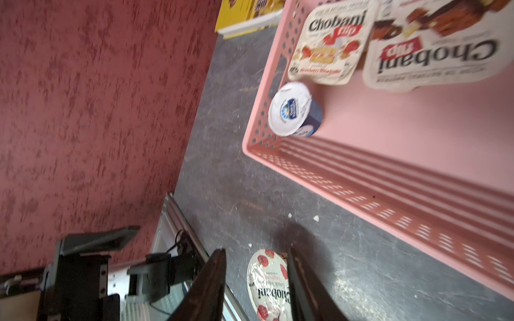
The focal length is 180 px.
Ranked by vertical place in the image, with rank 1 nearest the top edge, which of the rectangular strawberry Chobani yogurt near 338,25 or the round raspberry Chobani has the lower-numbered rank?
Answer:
The rectangular strawberry Chobani yogurt.
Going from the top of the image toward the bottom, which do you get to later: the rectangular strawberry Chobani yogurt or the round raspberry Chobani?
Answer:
The round raspberry Chobani.
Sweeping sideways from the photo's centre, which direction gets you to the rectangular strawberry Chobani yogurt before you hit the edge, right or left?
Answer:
Right.
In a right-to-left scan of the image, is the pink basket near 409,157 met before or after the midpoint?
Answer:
Before.
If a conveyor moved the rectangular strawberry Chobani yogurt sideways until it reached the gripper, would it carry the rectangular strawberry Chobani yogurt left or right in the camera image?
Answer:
Left.
